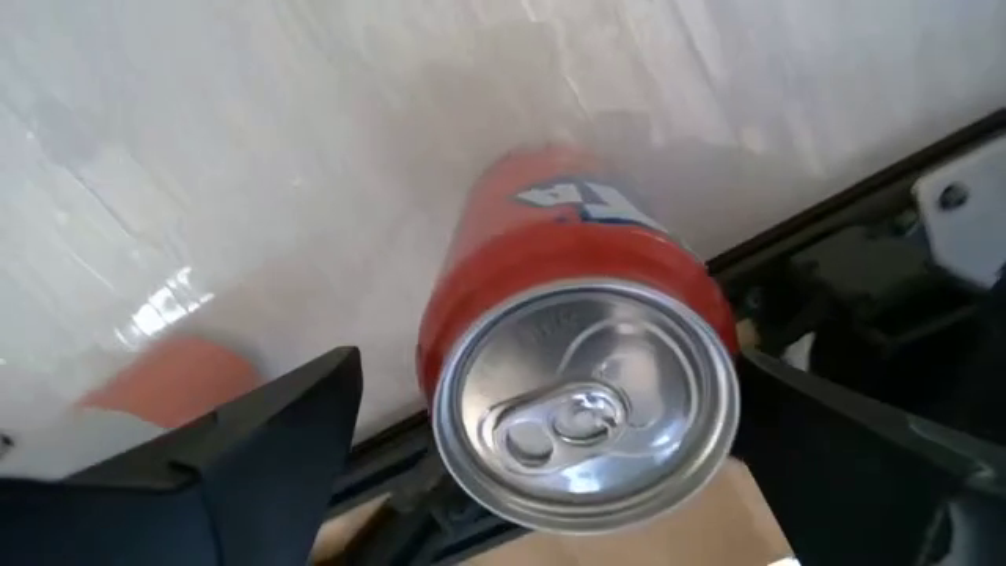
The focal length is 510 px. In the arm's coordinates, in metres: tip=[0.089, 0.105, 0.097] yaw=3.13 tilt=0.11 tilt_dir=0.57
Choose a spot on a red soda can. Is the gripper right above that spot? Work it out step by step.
Red soda can: at (580, 378)
Where the gripper would land: (549, 366)
Offset right in the picture ≈ 0.005 m
Offset up in the picture ≈ 0.009 m (measured parallel to the ground, though from here the point appears below the landing spot)
Picture right, in the arm's axes = (cos(yaw), sin(yaw)) = (cos(3.13), sin(3.13)) = (-1.000, 0.012)
Picture up, in the arm's axes = (-sin(yaw), cos(yaw)) = (-0.012, -1.000)
Move = offset right × picture right + offset up × picture up = 0.005 × (-1.000, 0.012) + 0.009 × (-0.012, -1.000) = (-0.005, -0.009) m
New position = tip + move = (0.089, 0.105) + (-0.005, -0.009) = (0.084, 0.096) m
Distance to move = √((-0.005)² + (-0.009)²) = 0.010 m
Lined up (within 0.02 m)? 0.010 < 0.02, so yes
